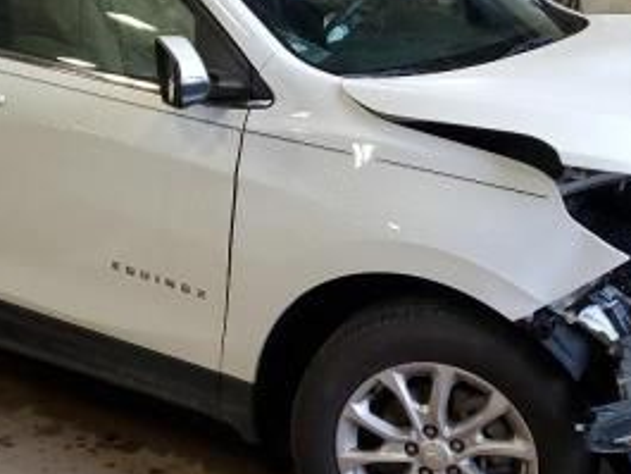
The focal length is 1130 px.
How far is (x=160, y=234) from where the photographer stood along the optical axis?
2819 mm

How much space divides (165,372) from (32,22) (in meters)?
1.01

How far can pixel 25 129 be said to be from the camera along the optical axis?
117 inches

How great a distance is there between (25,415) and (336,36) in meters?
1.59

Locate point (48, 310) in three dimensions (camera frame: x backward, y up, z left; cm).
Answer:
(-314, -20, 74)

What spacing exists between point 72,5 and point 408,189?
112 cm

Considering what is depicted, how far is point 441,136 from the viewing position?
2.46 m

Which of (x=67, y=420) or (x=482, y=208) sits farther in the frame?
(x=67, y=420)

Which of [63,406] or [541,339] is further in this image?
[63,406]

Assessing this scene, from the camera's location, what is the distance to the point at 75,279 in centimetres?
304

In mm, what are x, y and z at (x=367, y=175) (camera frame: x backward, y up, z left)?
(-2503, 137, -115)

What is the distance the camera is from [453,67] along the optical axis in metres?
2.88

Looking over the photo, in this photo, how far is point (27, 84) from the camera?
117 inches

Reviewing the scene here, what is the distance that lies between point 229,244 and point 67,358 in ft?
2.44

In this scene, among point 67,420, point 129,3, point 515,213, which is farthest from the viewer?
point 67,420

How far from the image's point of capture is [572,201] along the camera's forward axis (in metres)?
2.42

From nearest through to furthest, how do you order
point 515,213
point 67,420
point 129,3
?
point 515,213 < point 129,3 < point 67,420

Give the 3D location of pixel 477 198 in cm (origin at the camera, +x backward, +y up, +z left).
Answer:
(-240, 8, -34)

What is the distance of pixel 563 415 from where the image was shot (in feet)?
8.02

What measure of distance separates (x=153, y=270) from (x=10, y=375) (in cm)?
120

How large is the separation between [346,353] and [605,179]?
71cm

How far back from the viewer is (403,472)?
8.99 ft

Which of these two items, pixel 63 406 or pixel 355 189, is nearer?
pixel 355 189
